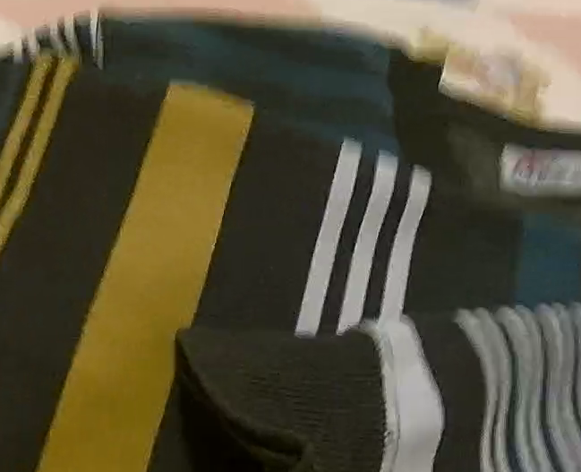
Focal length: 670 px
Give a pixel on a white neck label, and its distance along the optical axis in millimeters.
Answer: <551, 171>, 289 millimetres
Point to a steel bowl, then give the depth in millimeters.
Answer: No steel bowl in this image.
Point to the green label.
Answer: Not found.
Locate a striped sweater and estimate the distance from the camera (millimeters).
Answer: <233, 239>, 203 millimetres
